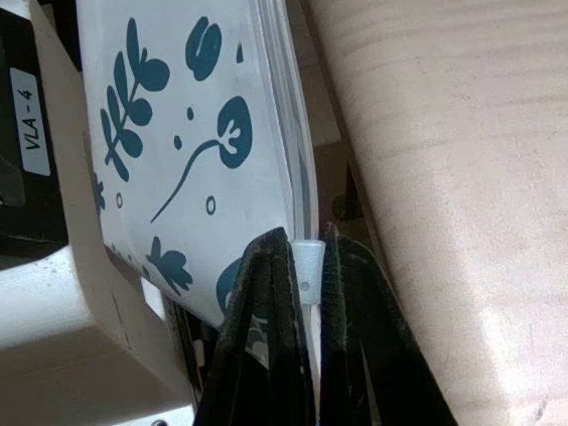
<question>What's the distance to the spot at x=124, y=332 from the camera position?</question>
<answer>About 0.265m.</answer>
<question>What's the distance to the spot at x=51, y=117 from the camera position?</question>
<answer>About 0.239m.</answer>
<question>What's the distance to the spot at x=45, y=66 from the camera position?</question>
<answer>About 0.248m.</answer>
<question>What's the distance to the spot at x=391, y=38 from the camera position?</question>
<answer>About 0.394m.</answer>
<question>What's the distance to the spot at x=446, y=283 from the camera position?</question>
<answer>About 0.345m.</answer>
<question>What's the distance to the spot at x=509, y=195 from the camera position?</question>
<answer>About 0.353m.</answer>
